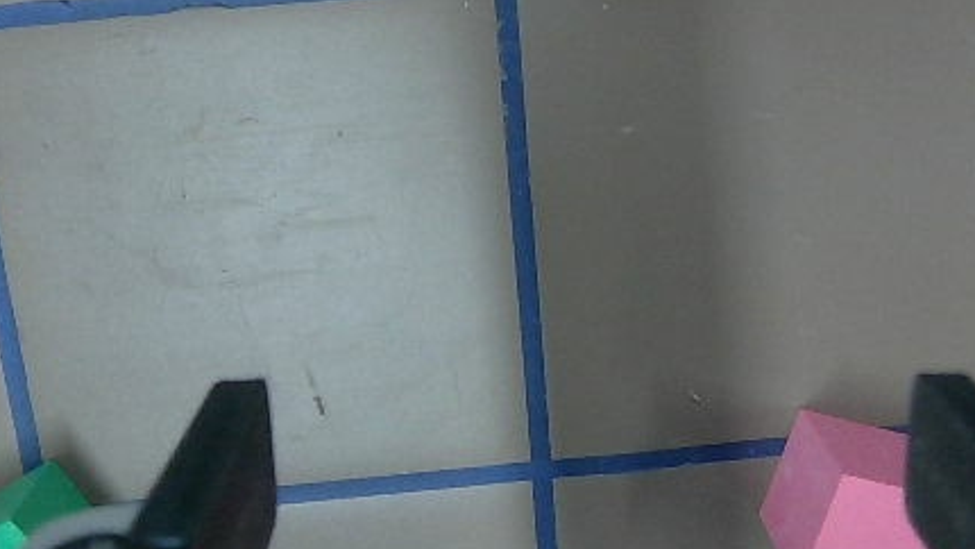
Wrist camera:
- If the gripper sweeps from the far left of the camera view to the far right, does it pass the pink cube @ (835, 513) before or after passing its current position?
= after
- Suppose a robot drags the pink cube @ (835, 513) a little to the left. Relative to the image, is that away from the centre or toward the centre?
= toward the centre
